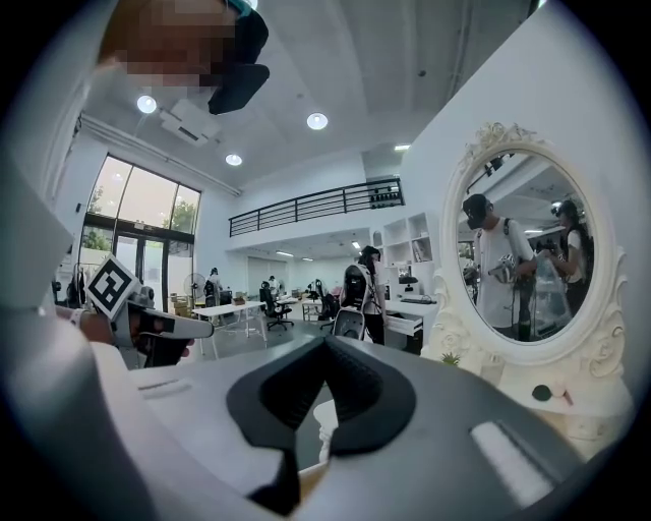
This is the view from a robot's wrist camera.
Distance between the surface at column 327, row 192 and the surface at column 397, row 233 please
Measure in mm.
2841 mm
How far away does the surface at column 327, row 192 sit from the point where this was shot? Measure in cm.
425.3 cm
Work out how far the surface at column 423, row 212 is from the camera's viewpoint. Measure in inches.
64.0 in
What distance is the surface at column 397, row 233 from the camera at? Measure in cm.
206.5 cm
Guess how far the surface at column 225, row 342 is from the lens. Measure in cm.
240.9 cm
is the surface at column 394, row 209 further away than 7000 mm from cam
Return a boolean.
false
